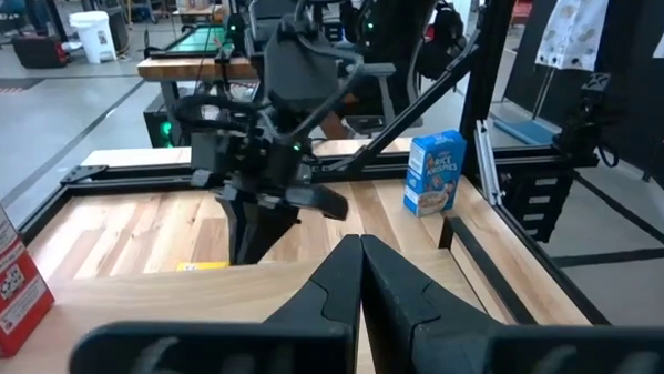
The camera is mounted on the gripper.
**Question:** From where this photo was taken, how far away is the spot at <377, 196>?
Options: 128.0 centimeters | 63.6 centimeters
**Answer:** 63.6 centimeters

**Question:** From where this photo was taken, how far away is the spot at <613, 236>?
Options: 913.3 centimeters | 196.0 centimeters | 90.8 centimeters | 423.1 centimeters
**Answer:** 196.0 centimeters

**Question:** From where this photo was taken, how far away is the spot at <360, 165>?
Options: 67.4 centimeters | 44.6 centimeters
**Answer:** 67.4 centimeters

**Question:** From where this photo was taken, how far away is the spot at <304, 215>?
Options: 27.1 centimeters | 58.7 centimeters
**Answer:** 58.7 centimeters

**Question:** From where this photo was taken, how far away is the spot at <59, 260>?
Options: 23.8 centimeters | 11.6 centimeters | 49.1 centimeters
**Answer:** 49.1 centimeters

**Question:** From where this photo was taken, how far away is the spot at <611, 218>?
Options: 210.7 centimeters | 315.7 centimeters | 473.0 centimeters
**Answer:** 210.7 centimeters

